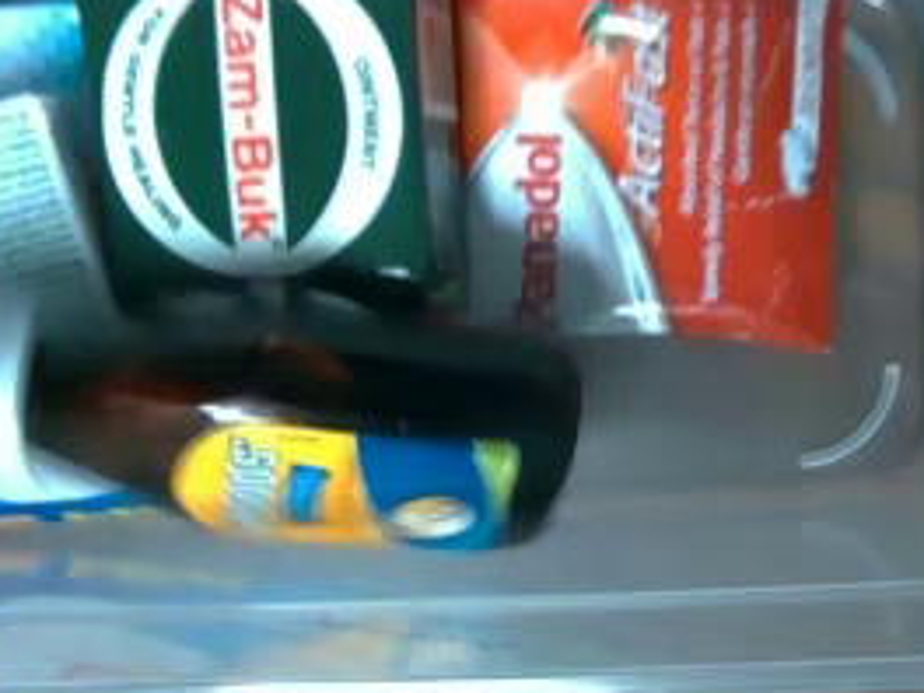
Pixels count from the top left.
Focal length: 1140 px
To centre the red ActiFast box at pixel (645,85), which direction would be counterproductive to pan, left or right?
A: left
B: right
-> A
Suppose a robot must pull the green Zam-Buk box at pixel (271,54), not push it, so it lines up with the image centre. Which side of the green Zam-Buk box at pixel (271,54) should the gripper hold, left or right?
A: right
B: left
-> A
